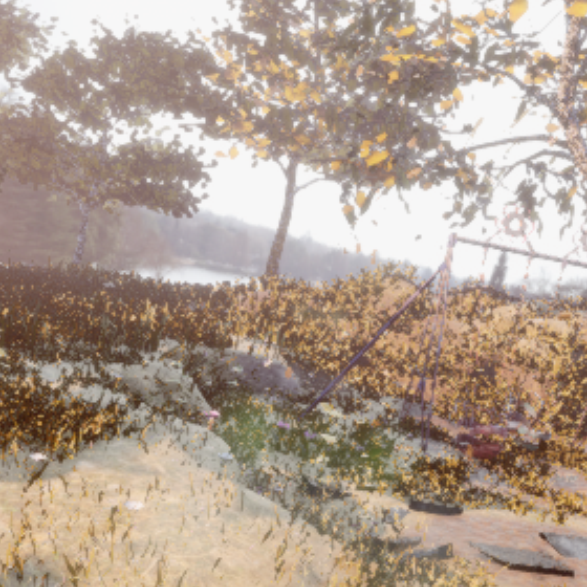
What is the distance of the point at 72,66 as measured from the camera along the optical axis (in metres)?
48.6

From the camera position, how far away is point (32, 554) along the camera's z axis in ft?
23.6

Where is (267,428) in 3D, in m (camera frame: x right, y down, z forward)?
(-0.66, 3.62, 17.45)

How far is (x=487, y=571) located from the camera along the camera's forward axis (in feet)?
35.6

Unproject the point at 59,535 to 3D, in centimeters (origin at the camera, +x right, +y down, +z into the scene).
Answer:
(-268, 282, 765)

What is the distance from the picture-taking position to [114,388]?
1429 cm

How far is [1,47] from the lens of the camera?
5429 centimetres

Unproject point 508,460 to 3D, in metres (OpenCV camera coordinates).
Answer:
(6.12, 4.79, 18.48)

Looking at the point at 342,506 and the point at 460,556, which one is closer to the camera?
the point at 460,556

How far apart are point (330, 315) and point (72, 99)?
27244 mm

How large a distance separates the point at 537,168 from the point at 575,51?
7237 mm

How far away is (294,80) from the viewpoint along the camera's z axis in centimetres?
4821

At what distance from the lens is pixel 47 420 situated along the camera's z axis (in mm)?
10398

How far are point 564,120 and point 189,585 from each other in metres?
29.9

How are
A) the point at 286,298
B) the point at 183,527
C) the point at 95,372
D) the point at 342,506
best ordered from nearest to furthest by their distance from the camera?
the point at 183,527
the point at 342,506
the point at 95,372
the point at 286,298

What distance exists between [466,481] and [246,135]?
38837 mm

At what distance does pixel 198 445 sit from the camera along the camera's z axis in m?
11.5

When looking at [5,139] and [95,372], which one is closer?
[95,372]

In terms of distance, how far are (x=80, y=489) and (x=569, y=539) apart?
9604 mm

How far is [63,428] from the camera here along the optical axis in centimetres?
1077

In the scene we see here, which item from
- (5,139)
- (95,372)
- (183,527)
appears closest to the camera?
(183,527)

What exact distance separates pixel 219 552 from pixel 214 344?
15.9 meters
